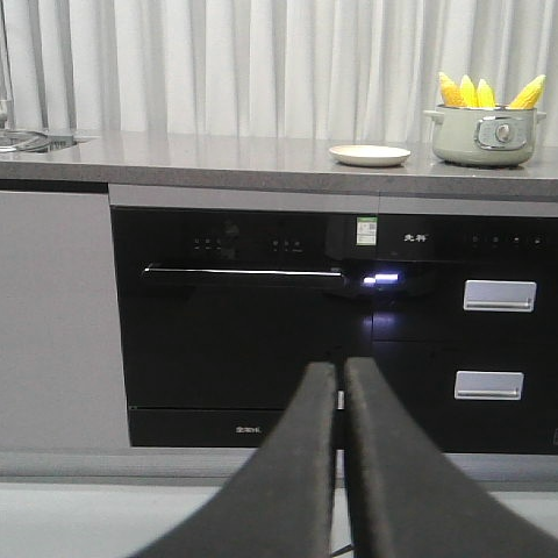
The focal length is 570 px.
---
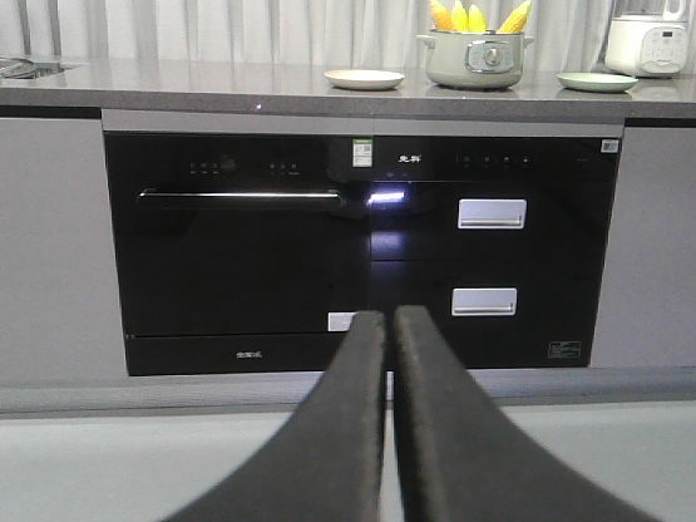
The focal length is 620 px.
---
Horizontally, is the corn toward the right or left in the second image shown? Right
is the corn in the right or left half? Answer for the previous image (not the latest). Right
